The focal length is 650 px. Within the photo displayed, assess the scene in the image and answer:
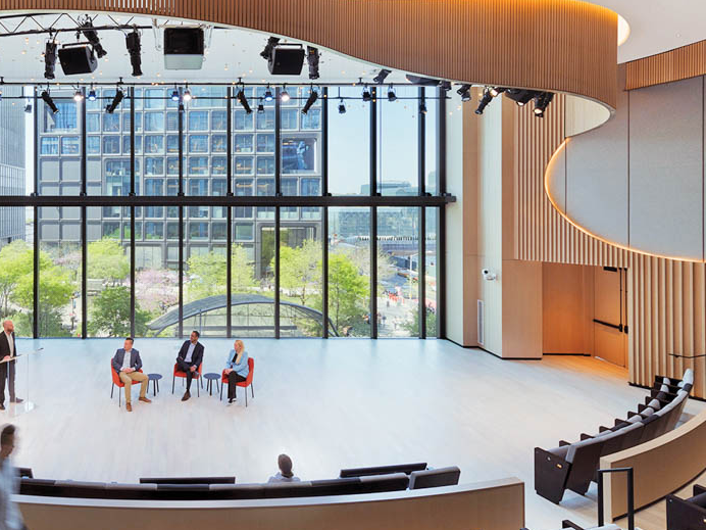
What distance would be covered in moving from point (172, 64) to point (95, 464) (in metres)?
6.06

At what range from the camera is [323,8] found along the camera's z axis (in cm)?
630

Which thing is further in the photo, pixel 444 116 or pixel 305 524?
pixel 444 116

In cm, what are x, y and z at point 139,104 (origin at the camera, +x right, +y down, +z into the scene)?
(-468, -351, 1337)

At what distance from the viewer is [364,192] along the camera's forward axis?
14.9m

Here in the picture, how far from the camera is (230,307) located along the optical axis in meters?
14.3

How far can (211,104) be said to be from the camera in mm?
13972

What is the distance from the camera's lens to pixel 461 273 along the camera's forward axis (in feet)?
48.6

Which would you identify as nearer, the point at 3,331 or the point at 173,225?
the point at 3,331

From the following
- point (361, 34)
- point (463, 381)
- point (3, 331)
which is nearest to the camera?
point (361, 34)

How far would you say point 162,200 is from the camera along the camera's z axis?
1365cm

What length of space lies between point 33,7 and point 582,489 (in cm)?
695

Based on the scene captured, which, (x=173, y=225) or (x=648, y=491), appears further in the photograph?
(x=173, y=225)

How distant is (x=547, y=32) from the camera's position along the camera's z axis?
7.20 m

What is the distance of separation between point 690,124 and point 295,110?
706cm

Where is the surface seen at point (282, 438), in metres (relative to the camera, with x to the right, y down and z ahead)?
(-0.95, 2.11, 8.29)

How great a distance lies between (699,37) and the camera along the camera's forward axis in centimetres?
1032

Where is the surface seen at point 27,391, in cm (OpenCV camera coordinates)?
(-500, 199, 936)

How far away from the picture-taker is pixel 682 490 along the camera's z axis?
7.98 meters

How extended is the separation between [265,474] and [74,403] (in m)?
3.49

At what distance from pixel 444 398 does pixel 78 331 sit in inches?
305

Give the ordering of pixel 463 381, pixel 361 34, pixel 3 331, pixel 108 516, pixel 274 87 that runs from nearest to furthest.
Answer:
pixel 108 516 → pixel 361 34 → pixel 3 331 → pixel 463 381 → pixel 274 87

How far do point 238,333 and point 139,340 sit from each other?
218cm
